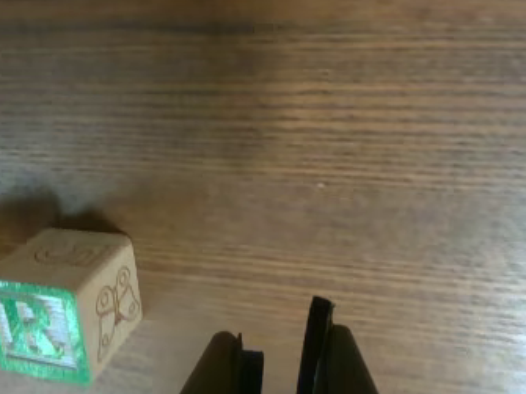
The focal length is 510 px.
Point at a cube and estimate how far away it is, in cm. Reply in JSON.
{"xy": [58, 294], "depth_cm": 12.5}
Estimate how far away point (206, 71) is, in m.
0.127
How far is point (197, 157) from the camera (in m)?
0.137
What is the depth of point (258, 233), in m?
0.140
